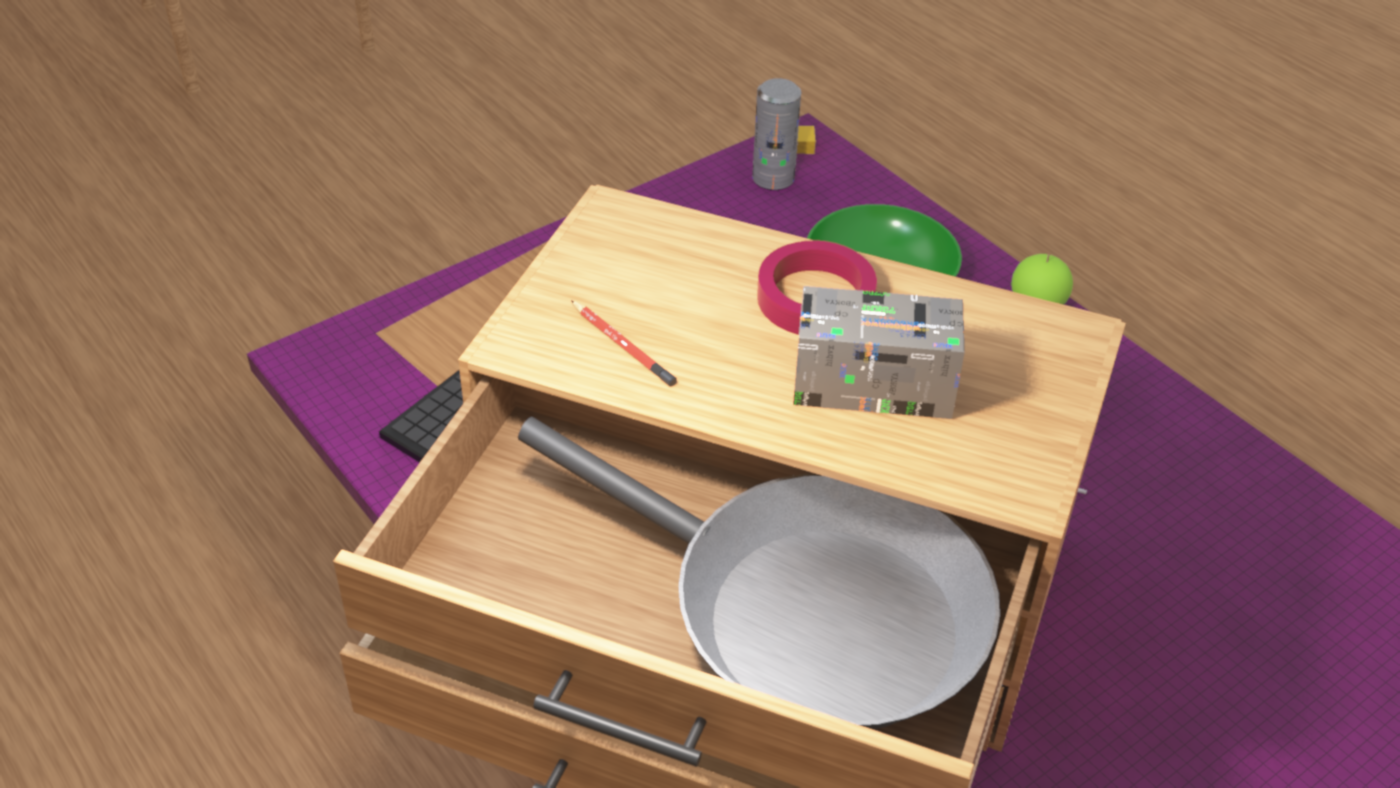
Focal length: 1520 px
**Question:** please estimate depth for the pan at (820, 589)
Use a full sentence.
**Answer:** The camera is separated from the pan at (820, 589) by 1.20 m.

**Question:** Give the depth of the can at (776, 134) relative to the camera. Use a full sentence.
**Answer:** In camera coordinates, the can at (776, 134) has a depth of 1.84 m.

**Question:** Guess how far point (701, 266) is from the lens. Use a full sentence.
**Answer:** Point (701, 266) is at a depth of 1.35 m.

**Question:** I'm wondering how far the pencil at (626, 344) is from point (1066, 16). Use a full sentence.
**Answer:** As the crow flies, point (1066, 16) to the pencil at (626, 344) is 2.52 m.

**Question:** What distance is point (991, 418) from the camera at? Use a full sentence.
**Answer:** From where the picture was taken, point (991, 418) is about 1.22 m away.

